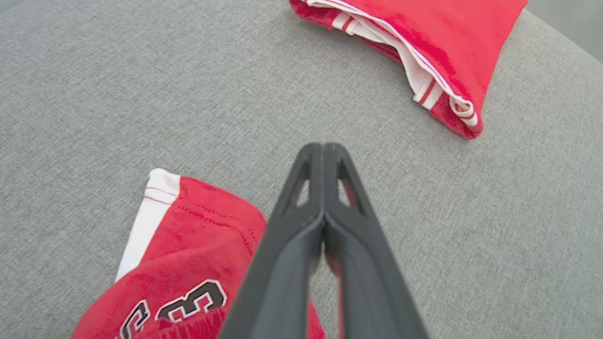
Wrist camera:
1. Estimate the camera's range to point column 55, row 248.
204 millimetres
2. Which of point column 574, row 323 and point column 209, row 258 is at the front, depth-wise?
Point column 209, row 258
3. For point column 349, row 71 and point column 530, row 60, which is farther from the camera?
Point column 530, row 60
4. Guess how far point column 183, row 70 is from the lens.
270 millimetres
